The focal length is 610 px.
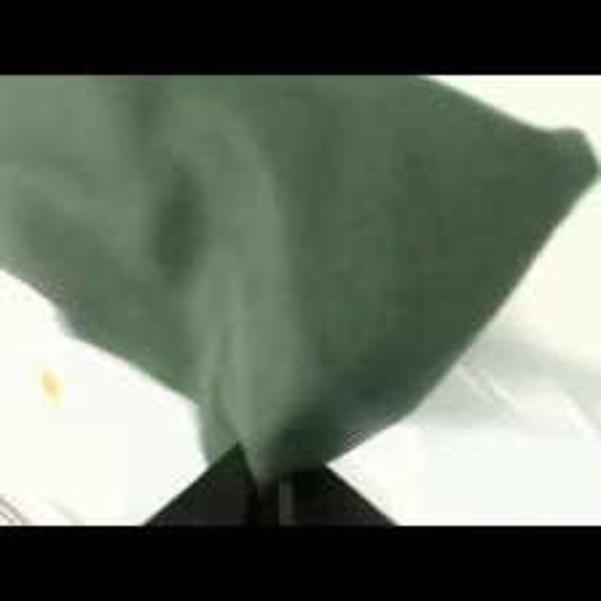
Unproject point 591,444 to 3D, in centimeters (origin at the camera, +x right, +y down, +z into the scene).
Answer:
(10.6, 3.5, 19.7)

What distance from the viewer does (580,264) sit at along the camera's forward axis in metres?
0.183

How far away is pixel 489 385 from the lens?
21.7 centimetres

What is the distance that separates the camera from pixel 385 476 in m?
0.266

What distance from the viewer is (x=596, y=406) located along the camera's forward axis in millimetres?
192

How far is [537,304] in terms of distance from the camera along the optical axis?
19.6 centimetres

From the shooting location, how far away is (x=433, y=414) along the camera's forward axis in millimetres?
239

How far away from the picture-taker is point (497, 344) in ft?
0.690

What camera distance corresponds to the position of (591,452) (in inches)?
7.79

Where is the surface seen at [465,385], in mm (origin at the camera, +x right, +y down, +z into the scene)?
(75, 19, 224)

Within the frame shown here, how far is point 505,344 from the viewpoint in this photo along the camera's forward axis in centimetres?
20.8
